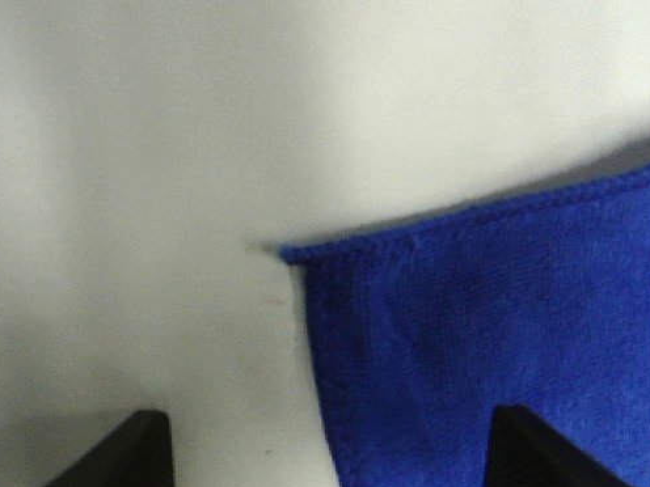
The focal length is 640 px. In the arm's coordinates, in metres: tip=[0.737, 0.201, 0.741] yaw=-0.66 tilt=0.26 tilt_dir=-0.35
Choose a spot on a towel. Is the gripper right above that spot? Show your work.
Towel: at (586, 304)
Where the gripper would land: (310, 425)
Offset right in the image ≈ 0.059 m
Offset up in the image ≈ 0.024 m
Image right, in the arm's axes = (cos(yaw), sin(yaw)) = (cos(-0.66), sin(-0.66)) = (0.790, -0.613)
Image up, in the arm's axes = (-sin(yaw), cos(yaw)) = (0.613, 0.790)
Move = offset right · image right + offset up · image up = 0.059 · (0.790, -0.613) + 0.024 · (0.613, 0.790) = (0.061, -0.017) m
New position = tip + move = (0.737, 0.201) + (0.061, -0.017) = (0.798, 0.184) m
Distance to move = √(0.061² + (-0.017)²) = 0.063 m
Lined up (within 0.02 m)? 0.063 ≥ 0.02, so no
